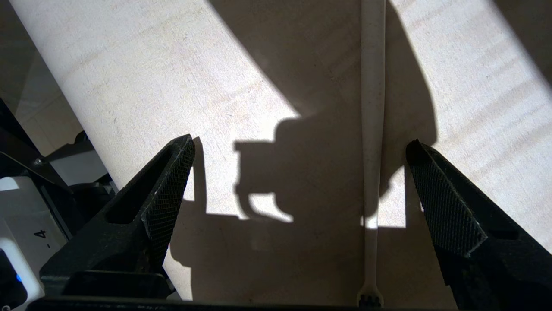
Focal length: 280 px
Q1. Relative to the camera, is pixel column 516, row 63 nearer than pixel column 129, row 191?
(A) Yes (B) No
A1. B

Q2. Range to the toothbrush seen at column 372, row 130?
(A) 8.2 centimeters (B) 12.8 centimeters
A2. B

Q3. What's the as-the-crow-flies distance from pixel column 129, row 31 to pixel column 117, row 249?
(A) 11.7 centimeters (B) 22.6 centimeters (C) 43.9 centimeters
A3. A

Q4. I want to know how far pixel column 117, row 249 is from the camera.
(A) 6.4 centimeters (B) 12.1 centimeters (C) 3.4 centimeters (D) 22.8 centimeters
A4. A

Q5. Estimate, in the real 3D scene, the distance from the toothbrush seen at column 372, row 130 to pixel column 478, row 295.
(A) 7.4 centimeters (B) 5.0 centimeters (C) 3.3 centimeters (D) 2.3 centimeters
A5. A

